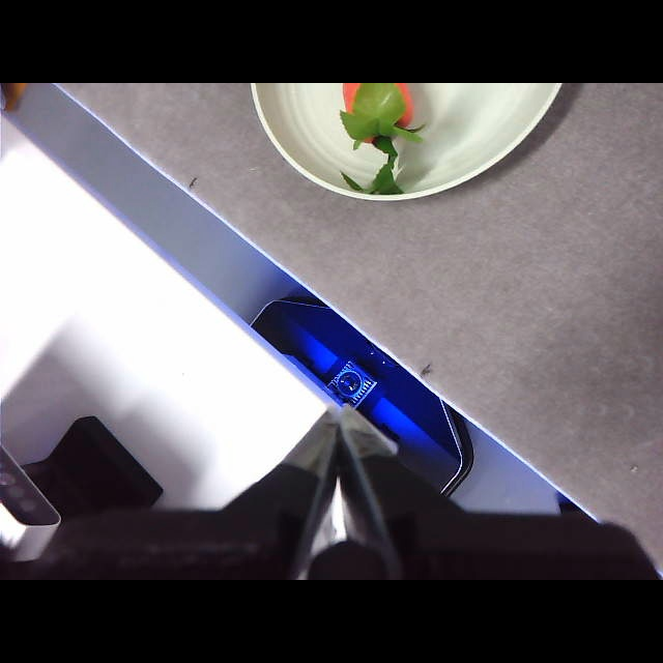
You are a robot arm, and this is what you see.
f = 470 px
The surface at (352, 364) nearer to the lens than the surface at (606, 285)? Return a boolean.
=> False
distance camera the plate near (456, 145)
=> Around 29.6 cm.
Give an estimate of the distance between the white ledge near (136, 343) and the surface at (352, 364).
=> Around 60.3 cm.
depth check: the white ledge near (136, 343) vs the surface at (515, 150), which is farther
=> The white ledge near (136, 343).
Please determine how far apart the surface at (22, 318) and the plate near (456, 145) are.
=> Around 37.2 cm.
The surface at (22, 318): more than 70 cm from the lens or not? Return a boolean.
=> False
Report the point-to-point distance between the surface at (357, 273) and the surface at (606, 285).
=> Around 14.8 cm.
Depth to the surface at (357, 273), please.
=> Around 31.2 cm.
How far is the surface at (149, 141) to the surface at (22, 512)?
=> Around 27.4 cm.
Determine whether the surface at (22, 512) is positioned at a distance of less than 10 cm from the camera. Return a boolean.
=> False
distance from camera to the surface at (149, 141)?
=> Around 35.9 cm.
